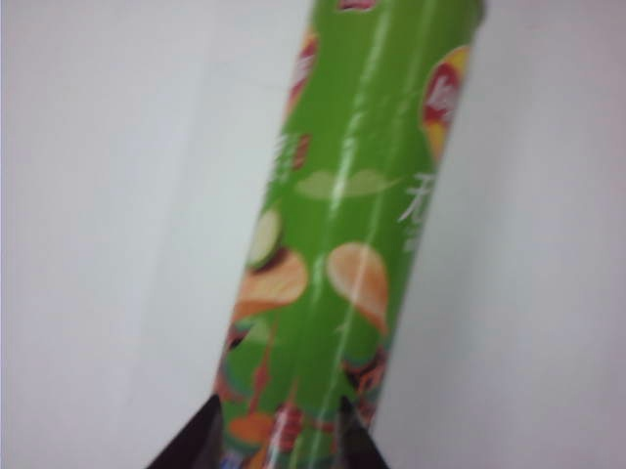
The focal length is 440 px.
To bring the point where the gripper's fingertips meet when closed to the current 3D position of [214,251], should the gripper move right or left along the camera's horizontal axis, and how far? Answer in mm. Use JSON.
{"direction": "left", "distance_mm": 51}

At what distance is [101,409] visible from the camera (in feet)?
0.872

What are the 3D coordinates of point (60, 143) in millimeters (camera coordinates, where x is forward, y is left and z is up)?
(280, 164, 58)

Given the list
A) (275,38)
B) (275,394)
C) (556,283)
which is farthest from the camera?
(275,38)

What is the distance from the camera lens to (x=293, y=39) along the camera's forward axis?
0.245 meters

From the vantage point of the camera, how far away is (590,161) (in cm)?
20.7

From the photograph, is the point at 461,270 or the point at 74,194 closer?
the point at 461,270

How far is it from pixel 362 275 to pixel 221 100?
0.150 metres

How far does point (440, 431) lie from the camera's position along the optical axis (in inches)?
8.63

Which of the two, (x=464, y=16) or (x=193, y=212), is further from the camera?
(x=193, y=212)

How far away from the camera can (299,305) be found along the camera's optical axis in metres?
0.159

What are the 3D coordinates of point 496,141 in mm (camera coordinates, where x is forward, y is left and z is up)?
(218, -85, 46)

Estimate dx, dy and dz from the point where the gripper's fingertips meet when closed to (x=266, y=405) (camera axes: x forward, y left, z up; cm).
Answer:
(6.3, 1.0, -2.2)

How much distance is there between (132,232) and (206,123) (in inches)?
3.09

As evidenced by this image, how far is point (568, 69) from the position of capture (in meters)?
0.210

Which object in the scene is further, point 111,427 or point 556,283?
point 111,427

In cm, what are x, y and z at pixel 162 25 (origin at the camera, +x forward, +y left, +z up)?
(26.5, 9.4, 12.5)

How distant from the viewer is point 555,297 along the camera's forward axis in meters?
0.208

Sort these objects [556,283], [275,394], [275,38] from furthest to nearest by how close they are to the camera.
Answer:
1. [275,38]
2. [556,283]
3. [275,394]

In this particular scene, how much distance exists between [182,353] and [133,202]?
94 mm

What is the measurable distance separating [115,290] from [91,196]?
0.060 metres

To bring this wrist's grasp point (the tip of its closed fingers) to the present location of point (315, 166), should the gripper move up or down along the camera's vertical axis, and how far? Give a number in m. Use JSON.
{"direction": "up", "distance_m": 0.063}

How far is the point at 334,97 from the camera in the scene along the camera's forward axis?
161 mm

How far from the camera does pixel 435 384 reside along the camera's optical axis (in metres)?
0.220

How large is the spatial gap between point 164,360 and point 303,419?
131mm

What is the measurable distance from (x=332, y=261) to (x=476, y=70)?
0.435 ft

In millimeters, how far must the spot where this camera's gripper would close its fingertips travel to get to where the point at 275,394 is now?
66
